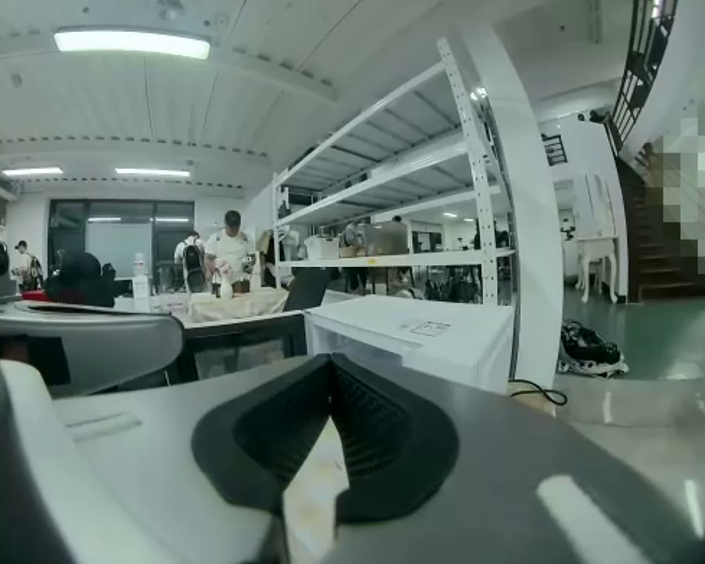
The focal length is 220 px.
Depth estimate for the point at <413, 331>, please. (in m) Tell me briefly. -> 0.37 m.
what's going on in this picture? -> it's a wide-angle view of an indoor workspace with a black gripper up front, a tall white shelving unit in the middle, people standing in the back and a staircase on the right.
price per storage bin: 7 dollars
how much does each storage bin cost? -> 7 dollars
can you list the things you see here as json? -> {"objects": ["black gripper fingers", "metal shelving unit", "white box-like unit", "chair", "people", "backpack", "ceiling lights", "staircase", "white table with curved legs", "black cable"]}
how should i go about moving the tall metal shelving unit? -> clear the items off it first, then have two people lift it by the uprights.
Do you think pixel <529, 256> or pixel <180, 146> is closer to the camera? Tell me briefly. -> Pixel <529, 256>.
How far away from the viewer does pixel <140, 231> sit? (in m) Tell me briefly. -> About 3.30 m from the camera.
